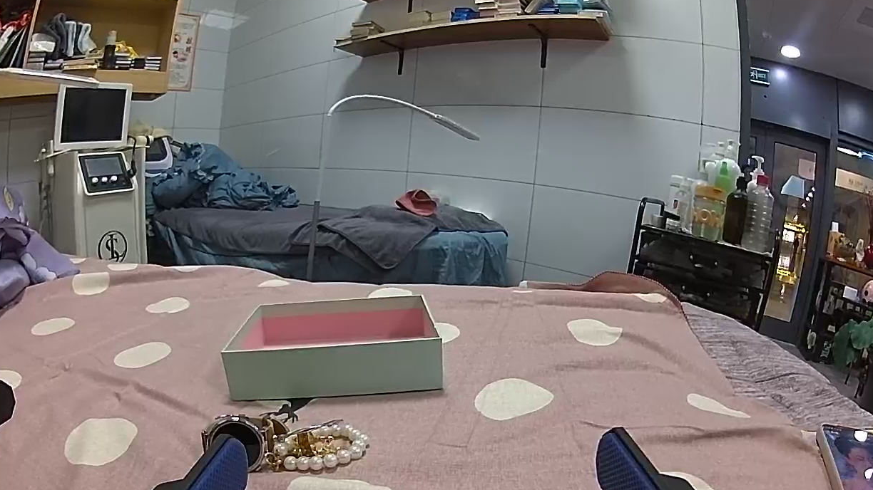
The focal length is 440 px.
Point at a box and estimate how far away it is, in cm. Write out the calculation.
Location: (334, 365)
Edges: (221, 355), (441, 341)
Span in the image = √((441 - 221)² + (355 - 341)²) = 220 px
Physical span ≈ 19.6 cm
Depth = focal length × physical span / span in the image = 440 × 19.6 / 220 = 39.2 cm
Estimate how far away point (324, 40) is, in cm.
201.1
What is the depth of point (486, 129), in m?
1.606
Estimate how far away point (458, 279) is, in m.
1.223
